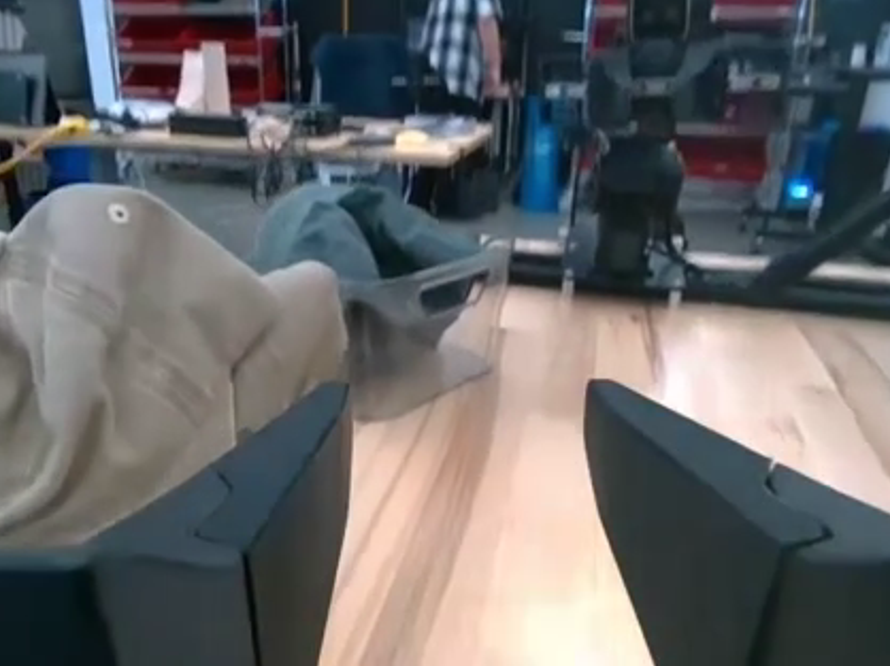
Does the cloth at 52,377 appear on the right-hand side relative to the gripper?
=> Nope.
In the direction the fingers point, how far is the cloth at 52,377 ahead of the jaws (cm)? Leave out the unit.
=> 12.2
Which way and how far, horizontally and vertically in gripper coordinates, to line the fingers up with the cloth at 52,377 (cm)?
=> 13.8 left, 5.5 down
